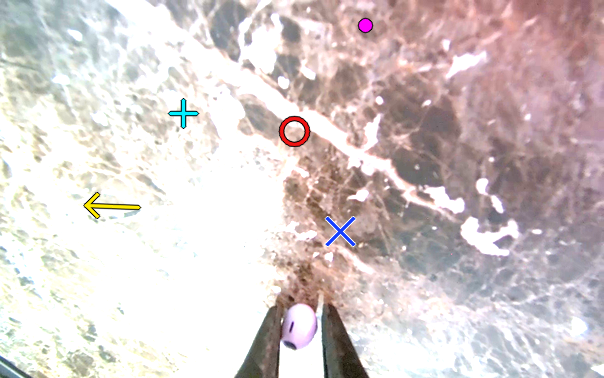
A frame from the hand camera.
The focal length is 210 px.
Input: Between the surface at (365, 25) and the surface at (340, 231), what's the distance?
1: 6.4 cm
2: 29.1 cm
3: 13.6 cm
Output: 1
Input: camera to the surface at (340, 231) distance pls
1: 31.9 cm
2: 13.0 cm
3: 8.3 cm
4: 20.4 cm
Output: 3
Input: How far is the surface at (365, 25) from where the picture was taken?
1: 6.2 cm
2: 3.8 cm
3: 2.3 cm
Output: 1
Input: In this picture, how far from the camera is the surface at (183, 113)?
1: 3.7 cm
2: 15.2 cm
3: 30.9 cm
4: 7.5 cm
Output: 4
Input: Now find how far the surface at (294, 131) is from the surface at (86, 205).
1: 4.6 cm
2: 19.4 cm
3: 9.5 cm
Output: 3
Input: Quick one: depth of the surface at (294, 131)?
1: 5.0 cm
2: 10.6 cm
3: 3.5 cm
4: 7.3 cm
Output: 4
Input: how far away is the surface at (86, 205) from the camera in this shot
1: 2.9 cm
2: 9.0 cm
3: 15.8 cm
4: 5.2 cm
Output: 2
